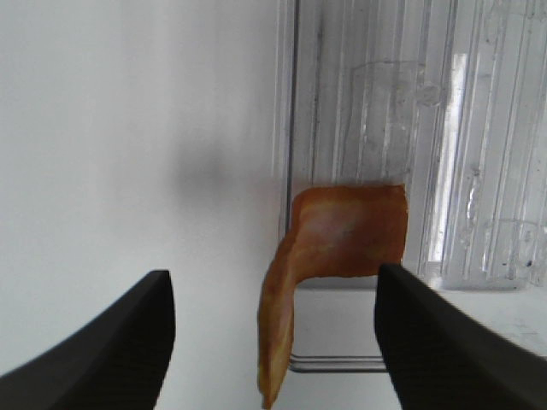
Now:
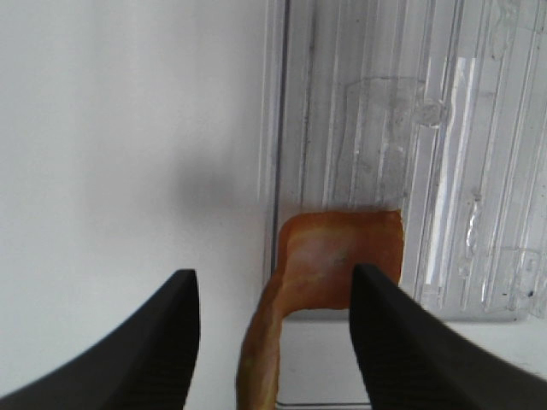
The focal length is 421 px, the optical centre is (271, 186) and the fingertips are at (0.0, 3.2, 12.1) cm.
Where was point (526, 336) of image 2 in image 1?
[526, 304]
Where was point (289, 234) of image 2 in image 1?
[301, 207]
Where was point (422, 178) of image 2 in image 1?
[424, 155]
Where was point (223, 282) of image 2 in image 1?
[240, 252]
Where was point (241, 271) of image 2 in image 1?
[257, 241]
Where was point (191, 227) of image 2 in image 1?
[211, 203]
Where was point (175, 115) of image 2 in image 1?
[197, 100]
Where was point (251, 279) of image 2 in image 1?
[266, 247]
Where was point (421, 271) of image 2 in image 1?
[425, 241]
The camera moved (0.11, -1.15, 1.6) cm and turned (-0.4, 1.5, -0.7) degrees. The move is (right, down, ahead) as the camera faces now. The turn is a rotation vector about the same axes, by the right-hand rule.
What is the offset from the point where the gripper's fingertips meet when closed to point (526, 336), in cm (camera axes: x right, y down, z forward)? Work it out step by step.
Match in image 1: (526, 304)
Lens distortion: small
With the camera's turn undone = (526, 304) rotated by (0.4, -1.5, 0.7) degrees = (509, 302)
Shift in y = 302 − 336 = -34 px
Pixels from centre = 302 − 186 = 116 px
Depth = (focal length × move down − pixels from centre × move ahead) / shift = (421 × (-1.15) − 116 × 1.6) / (-34) = (-484.15 − 185.6) / (-34) = -669.75 / (-34) = 19.7 cm
Right of the camera = (x − centre x) × depth / focal length = (526 − 271) × 19.7 / 421 = 11.9 cm
Down from the camera = (y − centre y) × depth / focal length = (336 − 186) × 19.7 / 421 = 7.0 cm
Offset = (right, down, depth) − fingertips = (11.9, 7.0, 19.7) − (0.0, 3.2, 12.1) = (11.9, 3.8, 7.6) cm
Between the fingers? no
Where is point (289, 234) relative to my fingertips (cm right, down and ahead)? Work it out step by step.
Match in image 1: (301, 207)
Lens distortion: small
With the camera's turn undone = (301, 207) rotated by (0.4, -1.5, 0.7) degrees = (290, 204)
Shift in y = 204 − 234 = -30 px
Pixels from centre = 204 − 186 = 18 px
Depth = (focal length × move down − pixels from centre × move ahead) / shift = (421 × (-1.15) − 18 × 1.6) / (-30) = (-484.15 − 28.8) / (-30) = -512.95 / (-30) = 17.1 cm
Right of the camera = (x − centre x) × depth / focal length = (289 − 271) × 17.1 / 421 = 0.7 cm
Down from the camera = (y − centre y) × depth / focal length = (234 − 186) × 17.1 / 421 = 1.9 cm
Offset = (right, down, depth) − fingertips = (0.7, 1.9, 17.1) − (0.0, 3.2, 12.1) = (0.7, -1.3, 5.0) cm
Between the fingers? no
